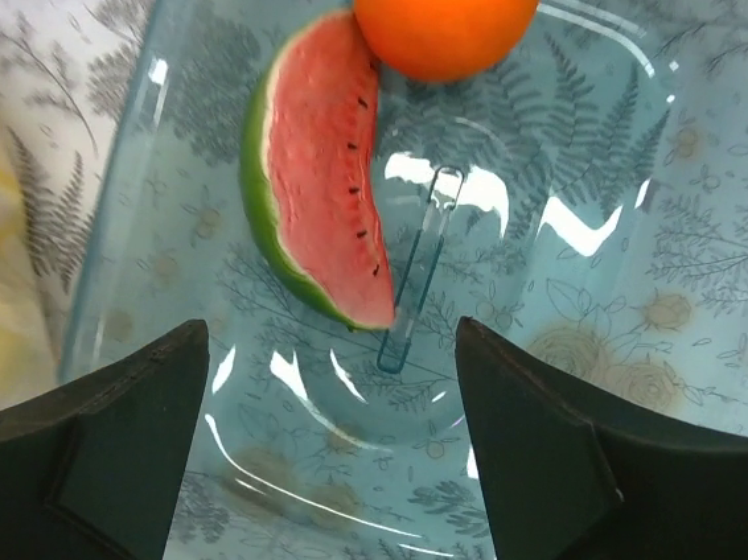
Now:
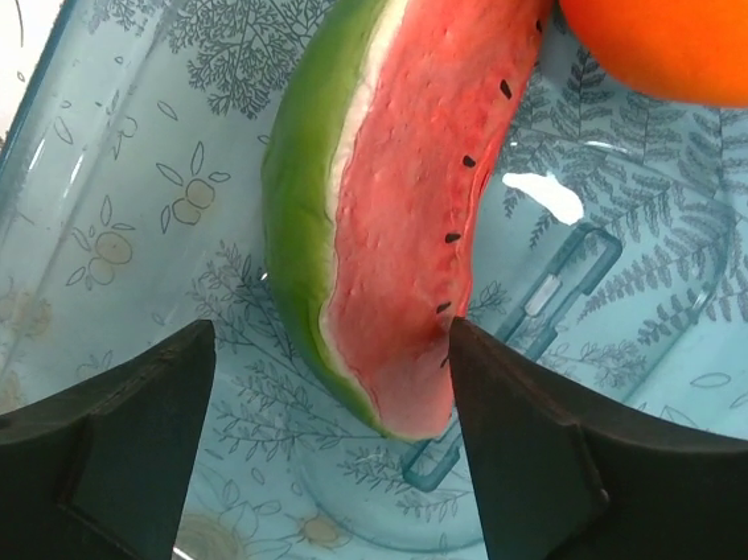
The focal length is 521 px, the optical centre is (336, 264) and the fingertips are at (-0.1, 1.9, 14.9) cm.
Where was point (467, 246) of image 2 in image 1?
[367, 195]
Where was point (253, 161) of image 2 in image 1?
[237, 189]
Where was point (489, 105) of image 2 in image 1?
[354, 112]
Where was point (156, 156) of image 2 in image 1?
[180, 201]
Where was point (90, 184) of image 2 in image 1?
[142, 228]
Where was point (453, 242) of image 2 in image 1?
[356, 193]
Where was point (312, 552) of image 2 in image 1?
[340, 460]
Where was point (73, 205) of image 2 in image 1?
[135, 244]
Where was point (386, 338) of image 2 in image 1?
[324, 249]
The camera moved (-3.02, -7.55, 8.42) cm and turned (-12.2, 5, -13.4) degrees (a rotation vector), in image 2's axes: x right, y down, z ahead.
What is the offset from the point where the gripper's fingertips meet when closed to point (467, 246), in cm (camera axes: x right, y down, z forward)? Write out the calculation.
Match in image 1: (367, 195)
Lens distortion: small
Corrected for the turn = (367, 195) rotated by (12.2, -5, 13.4) degrees = (351, 83)
Disparity in y = 83 - 246 = -163 px
Pixels from centre = 83 - 264 = -181 px
Depth = (focal length · move down - pixels from centre · move ahead) / disparity = (521 · (-7.55) - (-181) · 8.42) / (-163) = (-3933.55 - (-1524.02)) / (-163) = -2409.53 / (-163) = 14.8 cm
Right of the camera = (x - centre x) · depth / focal length = (467 - 336) · 14.8 / 521 = 3.7 cm
Down from the camera = (y - centre y) · depth / focal length = (246 - 264) · 14.8 / 521 = -0.5 cm
From the fingertips = (right, down, depth) - fingertips = (3.7, -0.5, 14.8) - (-0.1, 1.9, 14.9) = (3.8, -2.4, -0.1) cm
Would the fingertips close on that exact spot? no
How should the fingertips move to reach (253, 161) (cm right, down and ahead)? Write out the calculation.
Match in image 1: (237, 189)
Lens distortion: small
Corrected for the turn = (237, 189) rotated by (12.2, -5, 13.4) degrees = (217, 40)
Disparity in y = 40 - 161 = -121 px
Pixels from centre = 40 - 264 = -224 px
Depth = (focal length · move down - pixels from centre · move ahead) / disparity = (521 · (-7.55) - (-224) · 8.42) / (-121) = (-3933.55 - (-1886.08)) / (-121) = -2047.47 / (-121) = 16.9 cm
Right of the camera = (x - centre x) · depth / focal length = (253 - 336) · 16.9 / 521 = -2.7 cm
Down from the camera = (y - centre y) · depth / focal length = (161 - 264) · 16.9 / 521 = -3.3 cm
From the fingertips = (right, down, depth) - fingertips = (-2.7, -3.3, 16.9) - (-0.1, 1.9, 14.9) = (-2.6, -5.2, 2.0) cm
Would the fingertips close on that exact spot? no
